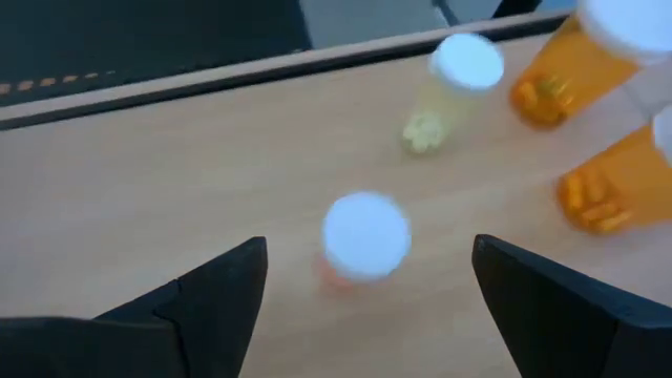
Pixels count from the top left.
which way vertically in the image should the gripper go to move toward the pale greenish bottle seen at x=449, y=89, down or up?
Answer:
Up.
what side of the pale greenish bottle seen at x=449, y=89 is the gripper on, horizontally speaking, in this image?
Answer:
Left.
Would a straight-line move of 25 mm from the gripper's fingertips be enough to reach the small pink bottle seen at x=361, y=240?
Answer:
Yep.
